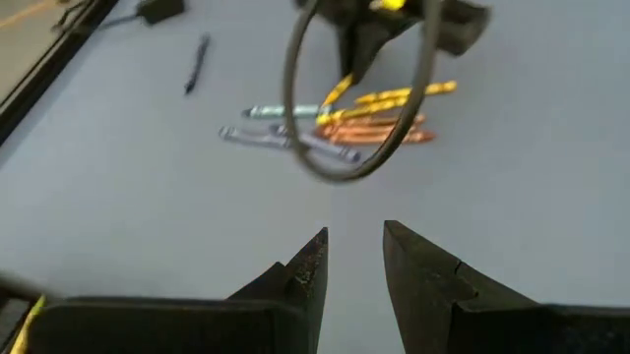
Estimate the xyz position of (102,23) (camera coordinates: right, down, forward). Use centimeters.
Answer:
(-29.8, -21.8, 43.7)

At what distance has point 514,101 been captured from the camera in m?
0.279

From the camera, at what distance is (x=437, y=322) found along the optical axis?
0.066 metres

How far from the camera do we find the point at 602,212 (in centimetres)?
22.6

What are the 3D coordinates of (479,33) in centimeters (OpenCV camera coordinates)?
(11.1, -10.0, 21.7)

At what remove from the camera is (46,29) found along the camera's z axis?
1.452 ft

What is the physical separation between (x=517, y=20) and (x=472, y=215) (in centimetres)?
22.6

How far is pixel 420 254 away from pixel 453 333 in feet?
0.070

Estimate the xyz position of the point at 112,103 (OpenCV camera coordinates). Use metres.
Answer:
(-0.231, -0.086, 0.356)

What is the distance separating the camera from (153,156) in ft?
1.022

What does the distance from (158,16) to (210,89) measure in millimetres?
162

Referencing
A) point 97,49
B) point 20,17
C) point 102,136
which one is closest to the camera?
point 102,136

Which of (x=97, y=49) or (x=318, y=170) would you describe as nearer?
(x=318, y=170)

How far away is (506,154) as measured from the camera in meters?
0.258

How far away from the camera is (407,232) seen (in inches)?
3.71

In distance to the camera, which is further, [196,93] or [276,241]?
[196,93]

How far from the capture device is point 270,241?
254 millimetres

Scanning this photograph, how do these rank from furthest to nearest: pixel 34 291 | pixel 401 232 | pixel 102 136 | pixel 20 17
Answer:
pixel 20 17
pixel 102 136
pixel 34 291
pixel 401 232

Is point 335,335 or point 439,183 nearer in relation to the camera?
point 335,335

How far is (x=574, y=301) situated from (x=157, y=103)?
0.403 m

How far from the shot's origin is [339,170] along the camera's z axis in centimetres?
27.4

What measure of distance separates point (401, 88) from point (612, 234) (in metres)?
0.195

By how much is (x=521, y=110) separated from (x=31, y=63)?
56.0 centimetres
